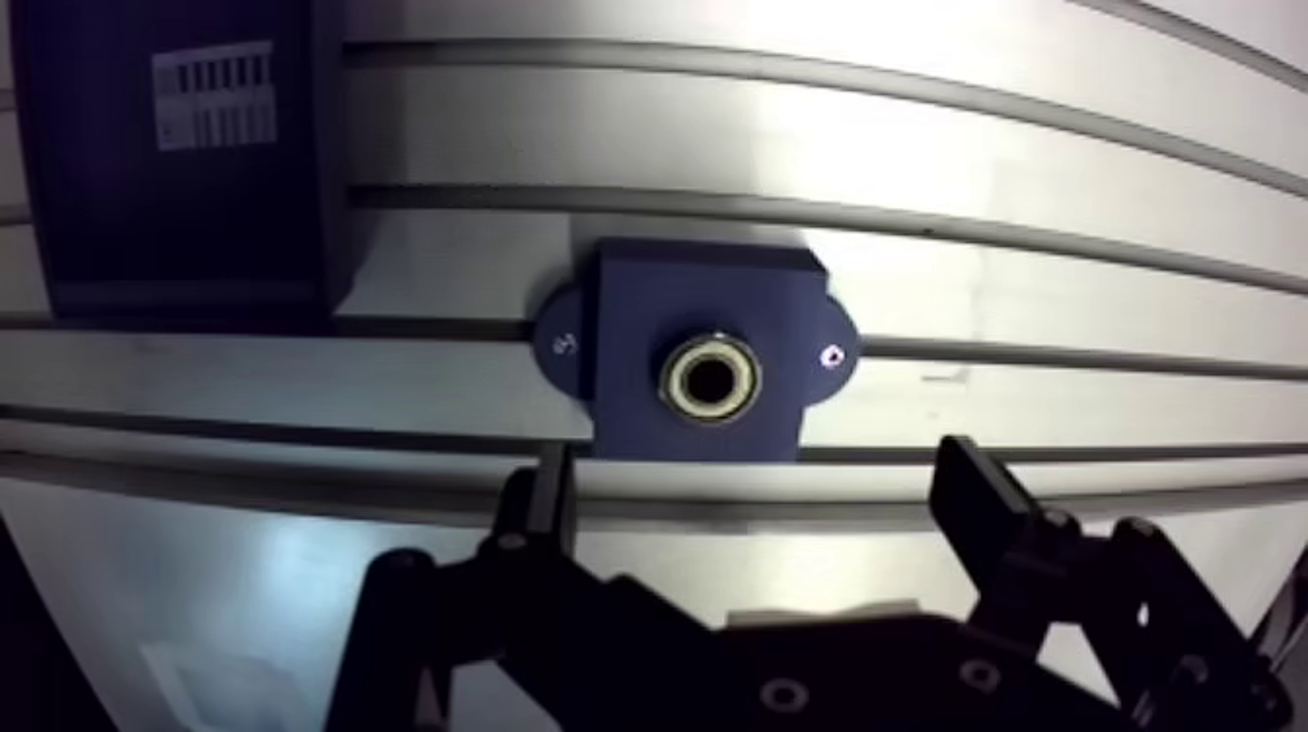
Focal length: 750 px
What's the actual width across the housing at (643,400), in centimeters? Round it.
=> 8 centimeters
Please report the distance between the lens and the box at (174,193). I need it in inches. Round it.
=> 9 inches
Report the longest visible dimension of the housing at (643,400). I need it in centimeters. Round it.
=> 12 centimeters
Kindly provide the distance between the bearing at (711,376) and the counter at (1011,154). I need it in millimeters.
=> 140 millimeters
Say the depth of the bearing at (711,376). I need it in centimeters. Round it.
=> 25 centimeters
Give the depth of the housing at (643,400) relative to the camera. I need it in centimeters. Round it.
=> 25 centimeters
